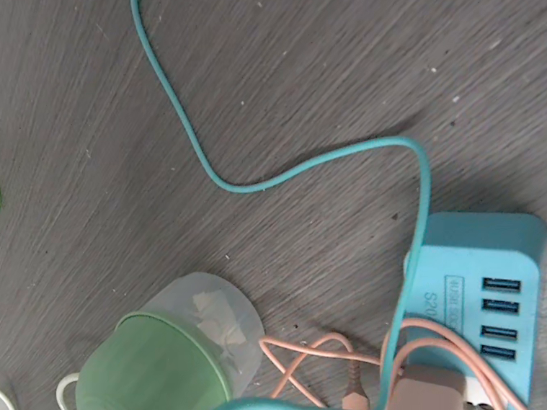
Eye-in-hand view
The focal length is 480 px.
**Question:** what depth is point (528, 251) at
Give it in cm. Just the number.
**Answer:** 20.2

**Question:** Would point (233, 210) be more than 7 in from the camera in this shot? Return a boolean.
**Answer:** true

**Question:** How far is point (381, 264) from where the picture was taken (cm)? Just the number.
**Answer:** 26.4

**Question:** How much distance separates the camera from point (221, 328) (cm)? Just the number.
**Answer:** 27.7

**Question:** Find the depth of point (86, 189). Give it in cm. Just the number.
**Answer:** 35.2

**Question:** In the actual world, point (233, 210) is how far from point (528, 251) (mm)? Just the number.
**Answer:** 153

